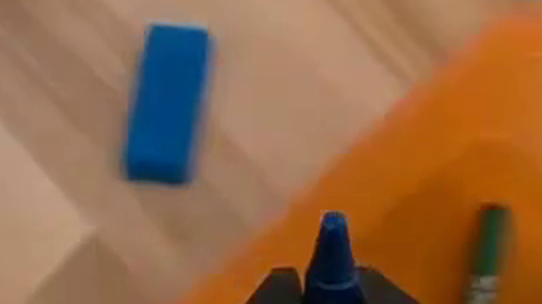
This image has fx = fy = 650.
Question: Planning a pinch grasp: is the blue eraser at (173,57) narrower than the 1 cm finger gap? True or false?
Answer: False

